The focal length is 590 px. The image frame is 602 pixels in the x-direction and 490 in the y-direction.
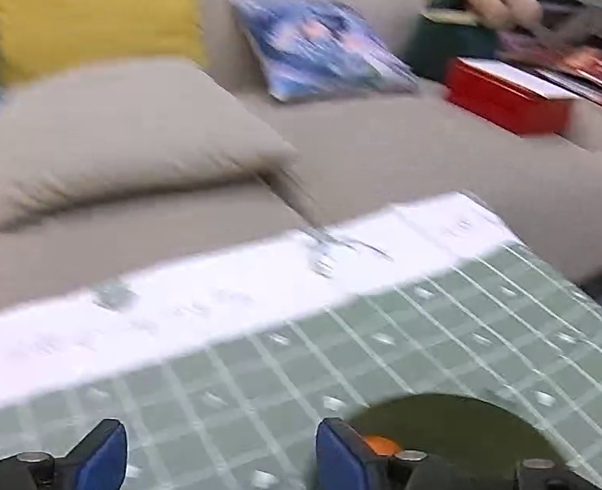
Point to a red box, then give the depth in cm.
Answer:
[508, 105], 112.0 cm

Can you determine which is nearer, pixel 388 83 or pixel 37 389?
pixel 37 389

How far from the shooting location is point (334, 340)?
58.7 centimetres

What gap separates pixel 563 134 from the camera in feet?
3.985

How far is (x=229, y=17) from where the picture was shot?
128.1 cm

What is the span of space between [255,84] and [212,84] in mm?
345

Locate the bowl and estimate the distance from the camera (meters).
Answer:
(453, 423), 0.419 meters

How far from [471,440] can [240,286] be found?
1.086 feet

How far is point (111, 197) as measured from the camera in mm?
797

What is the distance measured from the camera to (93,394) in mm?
501

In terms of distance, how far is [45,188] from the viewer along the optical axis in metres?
0.731

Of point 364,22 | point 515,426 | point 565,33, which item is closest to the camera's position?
point 515,426

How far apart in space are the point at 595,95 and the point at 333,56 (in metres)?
0.628

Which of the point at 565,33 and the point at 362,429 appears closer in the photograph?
the point at 362,429

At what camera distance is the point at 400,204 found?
33.36 inches

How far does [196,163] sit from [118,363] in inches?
14.10

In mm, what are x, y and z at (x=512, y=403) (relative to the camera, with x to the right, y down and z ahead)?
(204, 145, 517)

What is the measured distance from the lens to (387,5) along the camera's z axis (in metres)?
1.463

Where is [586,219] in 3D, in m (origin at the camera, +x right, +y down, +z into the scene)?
(0.574, -0.060, 1.076)
